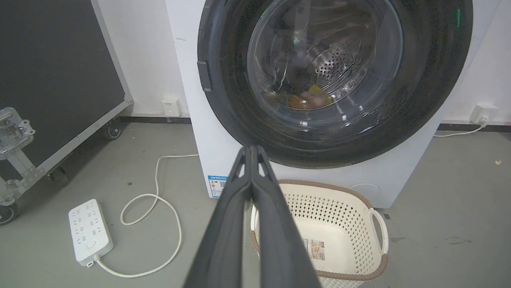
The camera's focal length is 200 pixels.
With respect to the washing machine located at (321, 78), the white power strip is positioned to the left in the frame.
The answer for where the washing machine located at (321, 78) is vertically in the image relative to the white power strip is up.
